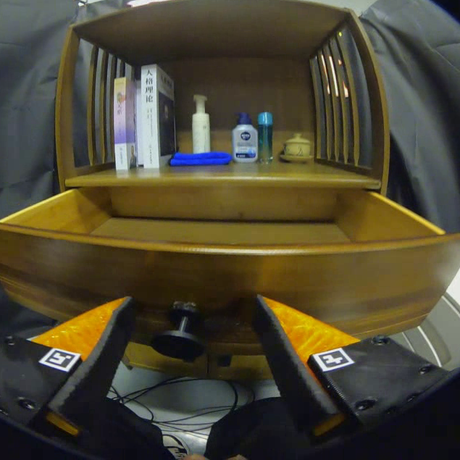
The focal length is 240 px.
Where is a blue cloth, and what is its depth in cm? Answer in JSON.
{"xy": [201, 159], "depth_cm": 50.2}
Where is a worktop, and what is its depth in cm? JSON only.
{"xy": [230, 174], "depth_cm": 35.2}
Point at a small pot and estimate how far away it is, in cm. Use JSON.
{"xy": [297, 148], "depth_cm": 52.1}
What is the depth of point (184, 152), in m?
0.655
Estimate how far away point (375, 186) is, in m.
0.282
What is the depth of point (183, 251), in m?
0.142
